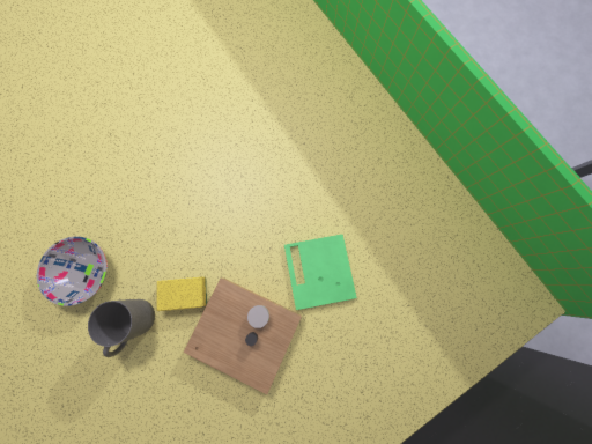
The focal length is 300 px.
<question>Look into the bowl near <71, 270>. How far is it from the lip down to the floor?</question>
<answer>About 3.9 cm.</answer>
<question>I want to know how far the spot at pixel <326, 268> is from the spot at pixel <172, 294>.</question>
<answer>About 31.8 cm.</answer>
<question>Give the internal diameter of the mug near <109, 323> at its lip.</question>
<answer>About 7.5 cm.</answer>
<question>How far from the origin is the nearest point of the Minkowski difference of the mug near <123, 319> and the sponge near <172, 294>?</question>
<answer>About 1.7 cm.</answer>
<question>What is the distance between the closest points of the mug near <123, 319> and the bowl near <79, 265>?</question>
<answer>About 4.6 cm.</answer>
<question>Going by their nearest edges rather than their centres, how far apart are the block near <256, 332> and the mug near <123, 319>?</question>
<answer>About 8.8 cm.</answer>
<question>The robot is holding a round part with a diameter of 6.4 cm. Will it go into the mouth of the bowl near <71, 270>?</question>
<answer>Yes.</answer>
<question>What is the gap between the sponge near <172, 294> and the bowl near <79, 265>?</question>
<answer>About 10.0 cm.</answer>
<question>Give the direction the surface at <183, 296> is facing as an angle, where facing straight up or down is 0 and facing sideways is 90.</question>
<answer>About 0°.</answer>
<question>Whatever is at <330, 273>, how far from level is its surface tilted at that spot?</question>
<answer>About 0°.</answer>
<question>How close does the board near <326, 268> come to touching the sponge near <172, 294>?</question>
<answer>About 17.6 cm.</answer>
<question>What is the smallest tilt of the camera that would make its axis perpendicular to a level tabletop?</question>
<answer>About 11°.</answer>
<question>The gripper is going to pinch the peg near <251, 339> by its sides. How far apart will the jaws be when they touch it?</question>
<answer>About 2.2 cm.</answer>
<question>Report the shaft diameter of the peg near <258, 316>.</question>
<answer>About 4.1 cm.</answer>
